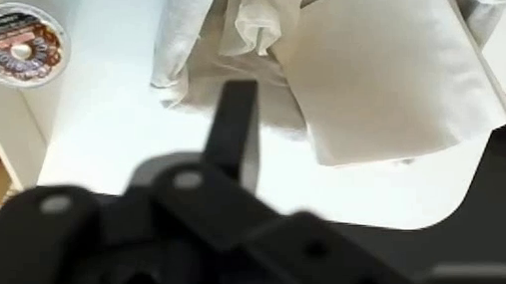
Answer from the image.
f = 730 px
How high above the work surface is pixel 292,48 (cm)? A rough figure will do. 3 cm.
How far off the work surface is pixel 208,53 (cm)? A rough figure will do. 5 cm.
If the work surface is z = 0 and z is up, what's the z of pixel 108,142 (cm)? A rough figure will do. 0 cm.
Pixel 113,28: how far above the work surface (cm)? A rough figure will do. 0 cm.
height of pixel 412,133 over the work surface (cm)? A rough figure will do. 10 cm.
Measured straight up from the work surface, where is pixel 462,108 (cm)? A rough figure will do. 10 cm.
